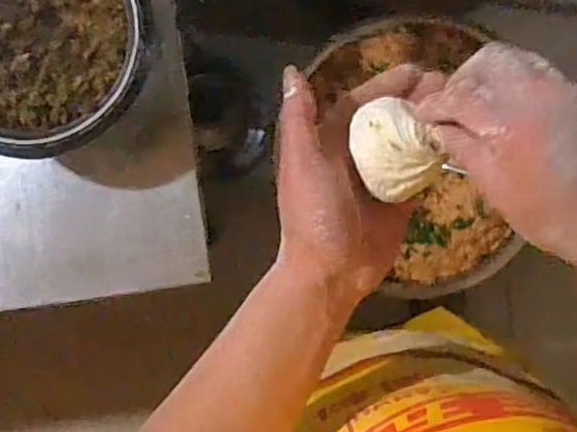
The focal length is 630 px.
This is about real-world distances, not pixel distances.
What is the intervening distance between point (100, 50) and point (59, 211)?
0.157 meters

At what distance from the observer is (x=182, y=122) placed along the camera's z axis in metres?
0.609

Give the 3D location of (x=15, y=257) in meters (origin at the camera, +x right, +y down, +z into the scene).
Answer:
(-0.255, 0.040, 0.596)

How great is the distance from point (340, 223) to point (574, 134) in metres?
0.132

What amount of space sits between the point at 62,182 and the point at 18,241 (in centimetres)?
6.9

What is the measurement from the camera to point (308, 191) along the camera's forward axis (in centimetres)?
35.3

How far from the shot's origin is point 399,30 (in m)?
0.870

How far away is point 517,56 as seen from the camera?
0.332 m

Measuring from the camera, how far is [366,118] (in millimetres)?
372

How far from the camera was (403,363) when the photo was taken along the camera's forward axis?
523mm

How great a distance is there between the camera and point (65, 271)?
23.34 inches

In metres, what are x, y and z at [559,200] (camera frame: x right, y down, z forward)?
(0.142, -0.007, 0.322)

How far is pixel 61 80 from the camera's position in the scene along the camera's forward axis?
0.529 metres

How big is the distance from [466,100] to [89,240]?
15.50 inches

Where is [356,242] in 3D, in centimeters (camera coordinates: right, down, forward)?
(4.1, 1.6, 37.1)

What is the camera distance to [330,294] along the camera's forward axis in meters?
0.361
